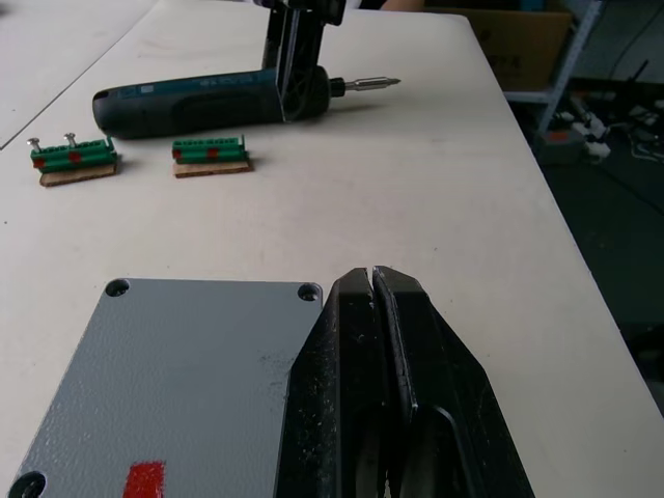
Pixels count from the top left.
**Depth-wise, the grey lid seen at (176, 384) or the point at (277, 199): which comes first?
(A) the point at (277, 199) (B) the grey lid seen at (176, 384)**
(B) the grey lid seen at (176, 384)

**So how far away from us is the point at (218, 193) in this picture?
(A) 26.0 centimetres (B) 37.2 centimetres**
(A) 26.0 centimetres

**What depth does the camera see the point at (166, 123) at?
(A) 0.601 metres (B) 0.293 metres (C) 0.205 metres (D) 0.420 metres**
(B) 0.293 metres

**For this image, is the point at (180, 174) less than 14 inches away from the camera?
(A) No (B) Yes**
(B) Yes

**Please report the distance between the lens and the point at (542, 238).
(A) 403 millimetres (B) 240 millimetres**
(B) 240 millimetres

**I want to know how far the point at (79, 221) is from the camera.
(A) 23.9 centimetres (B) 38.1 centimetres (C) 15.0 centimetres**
(A) 23.9 centimetres

